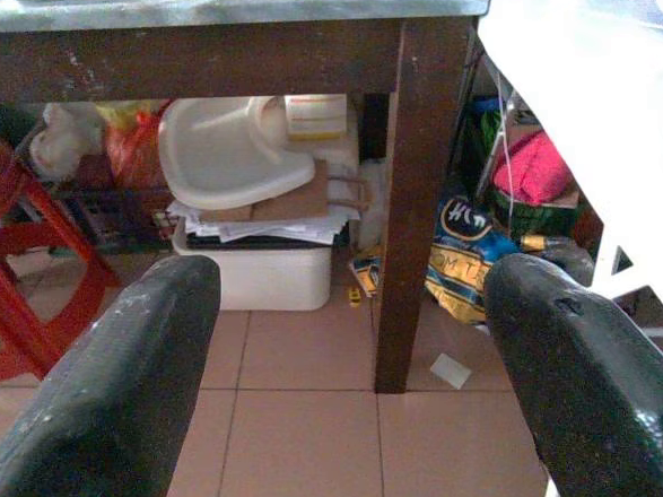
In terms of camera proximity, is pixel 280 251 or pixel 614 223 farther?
pixel 280 251

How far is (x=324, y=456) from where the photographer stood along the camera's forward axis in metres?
0.816

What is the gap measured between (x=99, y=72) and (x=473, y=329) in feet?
2.749

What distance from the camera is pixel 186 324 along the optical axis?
0.078 m

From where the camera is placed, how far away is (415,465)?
0.802 m

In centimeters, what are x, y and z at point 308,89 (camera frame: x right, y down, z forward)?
(-2.3, -15.9, 46.1)

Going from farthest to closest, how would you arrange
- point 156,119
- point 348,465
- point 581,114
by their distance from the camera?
point 156,119 → point 348,465 → point 581,114

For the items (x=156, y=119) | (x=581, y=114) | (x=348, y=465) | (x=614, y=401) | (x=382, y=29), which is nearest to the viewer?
(x=614, y=401)

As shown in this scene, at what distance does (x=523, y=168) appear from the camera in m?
0.903

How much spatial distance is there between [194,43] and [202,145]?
0.597m

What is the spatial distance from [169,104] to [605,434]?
1152 mm

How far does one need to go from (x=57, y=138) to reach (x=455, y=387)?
1.007 metres

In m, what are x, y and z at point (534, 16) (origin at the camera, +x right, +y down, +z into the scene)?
(0.142, -0.162, 0.322)

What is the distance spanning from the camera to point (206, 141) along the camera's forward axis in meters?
1.013

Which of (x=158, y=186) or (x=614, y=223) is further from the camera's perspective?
(x=158, y=186)

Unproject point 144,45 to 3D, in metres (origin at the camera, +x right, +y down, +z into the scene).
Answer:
(-0.177, -0.192, 0.431)

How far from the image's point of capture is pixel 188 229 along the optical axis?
2.918 ft

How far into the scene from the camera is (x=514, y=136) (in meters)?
0.920

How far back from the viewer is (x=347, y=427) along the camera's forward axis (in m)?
0.851

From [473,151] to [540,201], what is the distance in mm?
294

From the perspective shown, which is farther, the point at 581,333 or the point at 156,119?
the point at 156,119

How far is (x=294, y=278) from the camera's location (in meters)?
0.946

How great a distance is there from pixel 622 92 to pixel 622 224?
0.074 meters
